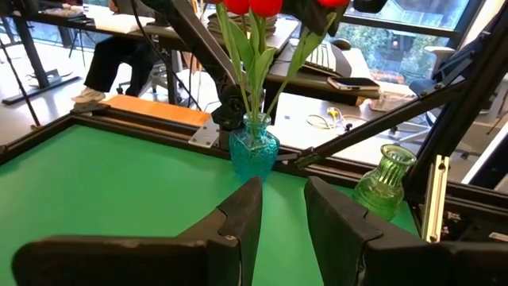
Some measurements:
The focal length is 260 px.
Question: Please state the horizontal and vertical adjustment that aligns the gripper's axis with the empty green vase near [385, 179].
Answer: 7.3 in to the right / 4.9 in down

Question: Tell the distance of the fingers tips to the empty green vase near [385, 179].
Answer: 13.3 in

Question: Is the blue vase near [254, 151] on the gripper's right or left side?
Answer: left

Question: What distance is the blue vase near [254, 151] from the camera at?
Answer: 17.0 in

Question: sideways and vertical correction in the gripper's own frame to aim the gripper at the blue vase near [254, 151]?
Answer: 0.6 in to the left / 4.0 in down

